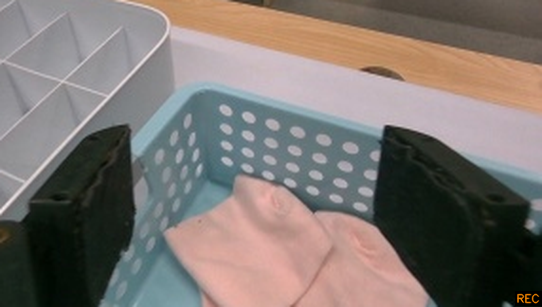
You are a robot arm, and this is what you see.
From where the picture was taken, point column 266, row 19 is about 46.3 cm away.
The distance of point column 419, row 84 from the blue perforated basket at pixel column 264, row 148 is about 21.1 cm.
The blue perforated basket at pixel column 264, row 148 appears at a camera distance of 25.6 cm.
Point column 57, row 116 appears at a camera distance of 28.0 cm.
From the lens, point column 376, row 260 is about 25.0 cm away.
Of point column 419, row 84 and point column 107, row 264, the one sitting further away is point column 419, row 84.
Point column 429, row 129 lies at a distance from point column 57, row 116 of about 28.3 cm.
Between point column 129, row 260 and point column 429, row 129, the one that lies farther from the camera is point column 429, row 129.
